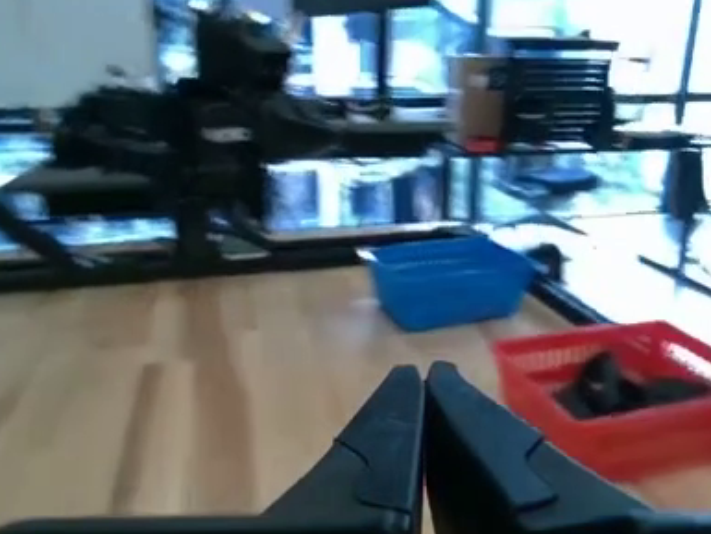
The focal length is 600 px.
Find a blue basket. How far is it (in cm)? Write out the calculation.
Position in the image: (447, 283)
Edges: (377, 292), (533, 270)
Size in pixels = sqrt((533 - 377)**2 + (292 - 270)**2) = 158 px
Physical size ~ 15.3 cm
Distance from the camera = focal length * physical size / size in pixels = 600 * 15.3 / 158 = 58.1 cm
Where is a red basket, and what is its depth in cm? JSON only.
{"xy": [652, 440], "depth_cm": 35.2}
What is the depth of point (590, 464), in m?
0.348
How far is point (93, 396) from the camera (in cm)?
46.8
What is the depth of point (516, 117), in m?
2.340
